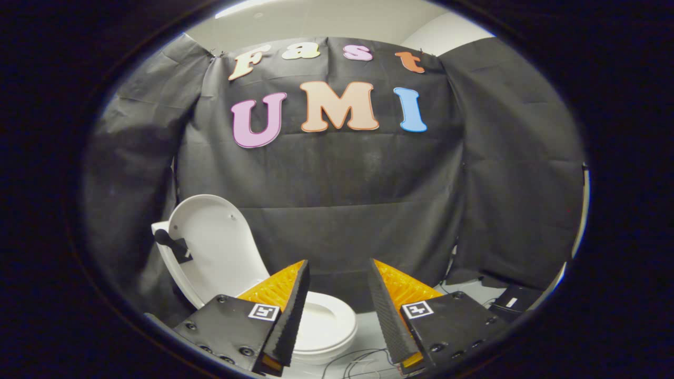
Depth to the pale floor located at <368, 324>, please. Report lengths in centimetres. In this image, the depth of the pale floor located at <368, 324> is roughly 65.1 cm.
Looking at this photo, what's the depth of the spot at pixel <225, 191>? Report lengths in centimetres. From the viewpoint of this photo, the spot at pixel <225, 191> is 72.8 cm away.
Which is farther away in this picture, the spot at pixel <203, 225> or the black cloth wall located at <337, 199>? Ranking the spot at pixel <203, 225> and the black cloth wall located at <337, 199> by depth, the farther comes out as the black cloth wall located at <337, 199>.
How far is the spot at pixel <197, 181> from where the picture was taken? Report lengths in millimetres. The distance from the camera to the spot at pixel <197, 181> is 689 mm.
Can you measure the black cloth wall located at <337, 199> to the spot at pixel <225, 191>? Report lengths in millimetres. As the crow flies, the black cloth wall located at <337, 199> to the spot at pixel <225, 191> is 564 mm.
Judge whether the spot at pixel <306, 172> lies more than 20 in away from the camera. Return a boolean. true
